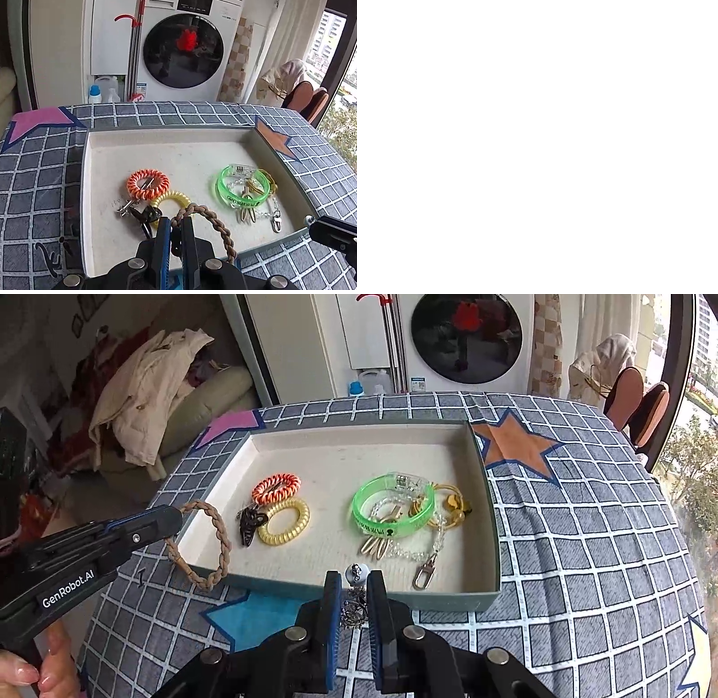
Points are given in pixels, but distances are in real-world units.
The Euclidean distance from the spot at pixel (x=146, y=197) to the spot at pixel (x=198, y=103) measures 29.6 cm.
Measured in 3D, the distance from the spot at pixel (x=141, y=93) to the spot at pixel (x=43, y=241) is 111.6 cm.
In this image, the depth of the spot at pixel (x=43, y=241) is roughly 17.7 cm.
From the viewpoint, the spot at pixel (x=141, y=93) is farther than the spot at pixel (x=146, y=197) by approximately 98.6 cm.
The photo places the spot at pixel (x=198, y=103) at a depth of 46.8 cm.
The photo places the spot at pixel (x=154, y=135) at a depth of 32.1 cm.
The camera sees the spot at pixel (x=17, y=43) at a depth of 65.9 cm.
